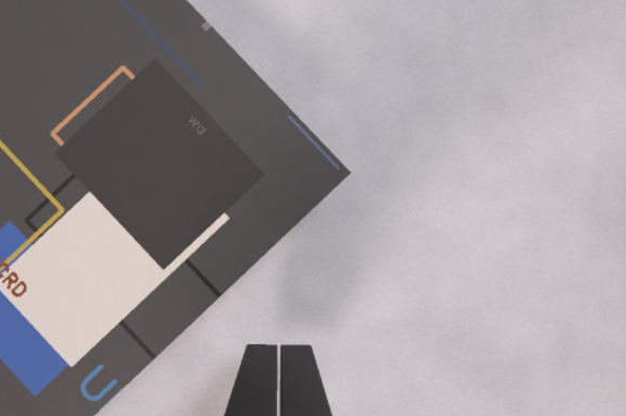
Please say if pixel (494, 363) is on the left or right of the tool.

Right

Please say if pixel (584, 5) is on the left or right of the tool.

Right

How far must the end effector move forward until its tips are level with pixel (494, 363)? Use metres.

0.019 m

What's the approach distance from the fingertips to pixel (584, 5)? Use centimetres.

2.2 cm

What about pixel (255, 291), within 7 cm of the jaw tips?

Yes

